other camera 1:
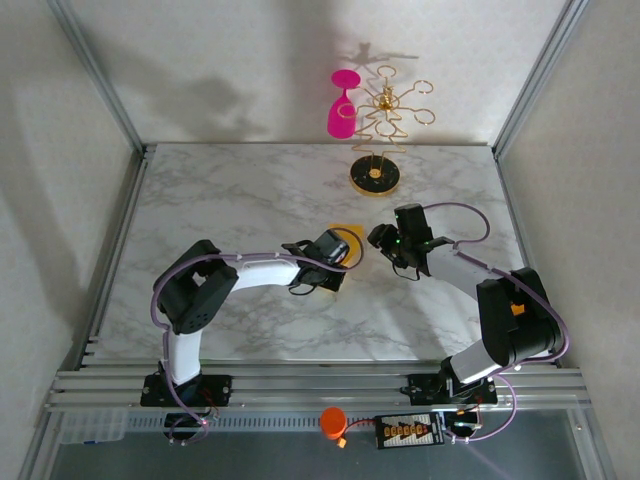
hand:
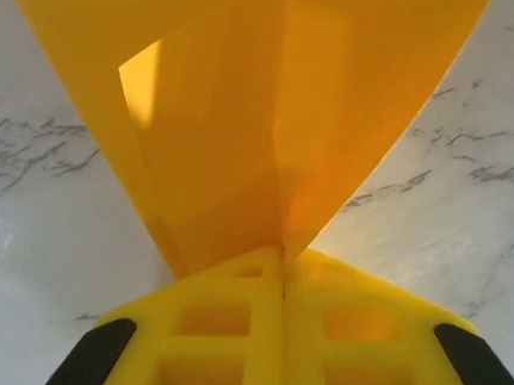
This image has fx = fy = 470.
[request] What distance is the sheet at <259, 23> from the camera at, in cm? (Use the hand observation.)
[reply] 9.2
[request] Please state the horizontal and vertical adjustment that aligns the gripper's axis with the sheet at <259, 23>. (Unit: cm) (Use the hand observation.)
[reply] left: 0.5 and up: 4.5
